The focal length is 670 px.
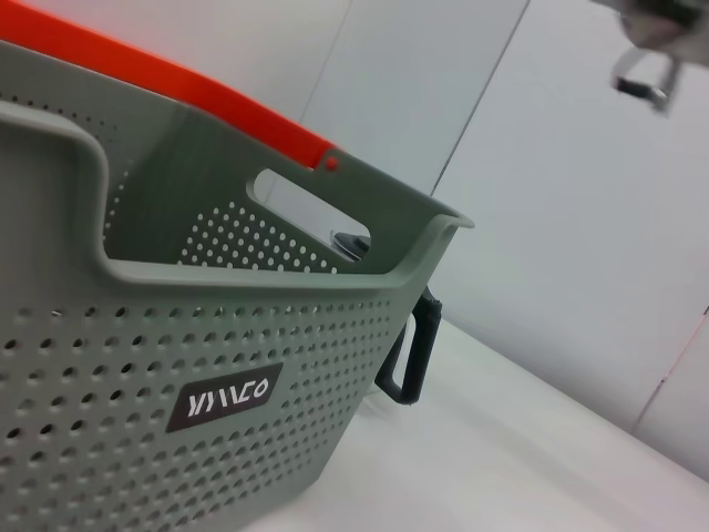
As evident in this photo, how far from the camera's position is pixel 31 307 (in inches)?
7.04

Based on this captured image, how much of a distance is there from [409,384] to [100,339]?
0.387 metres

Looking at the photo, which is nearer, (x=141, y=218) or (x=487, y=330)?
(x=141, y=218)

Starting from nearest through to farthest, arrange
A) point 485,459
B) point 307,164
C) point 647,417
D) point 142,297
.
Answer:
point 142,297
point 307,164
point 485,459
point 647,417

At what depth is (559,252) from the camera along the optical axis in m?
0.900

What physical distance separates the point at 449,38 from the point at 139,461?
2.600 ft

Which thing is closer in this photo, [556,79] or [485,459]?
[485,459]

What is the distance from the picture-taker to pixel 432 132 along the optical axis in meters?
0.944

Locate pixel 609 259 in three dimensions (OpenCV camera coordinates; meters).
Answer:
(0.336, -0.013, 0.872)

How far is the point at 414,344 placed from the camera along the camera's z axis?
0.560 meters

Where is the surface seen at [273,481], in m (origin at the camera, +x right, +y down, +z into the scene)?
(-0.038, 0.108, 0.345)

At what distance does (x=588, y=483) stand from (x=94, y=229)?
1.909 feet

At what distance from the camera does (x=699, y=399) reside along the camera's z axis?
0.834m

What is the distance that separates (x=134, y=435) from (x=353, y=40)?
2.677 ft

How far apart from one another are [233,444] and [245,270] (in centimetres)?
9.2

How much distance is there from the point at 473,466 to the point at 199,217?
0.976 feet

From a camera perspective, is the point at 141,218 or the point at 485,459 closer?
the point at 141,218

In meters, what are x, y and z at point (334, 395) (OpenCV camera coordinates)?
(-0.007, 0.066, 0.357)

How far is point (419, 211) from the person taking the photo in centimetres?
41.9

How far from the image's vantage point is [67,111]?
0.429 m

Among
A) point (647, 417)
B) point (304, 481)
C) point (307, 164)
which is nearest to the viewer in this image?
point (304, 481)

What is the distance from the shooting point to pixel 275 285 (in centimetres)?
24.1

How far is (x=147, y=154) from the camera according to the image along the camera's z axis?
48.7cm
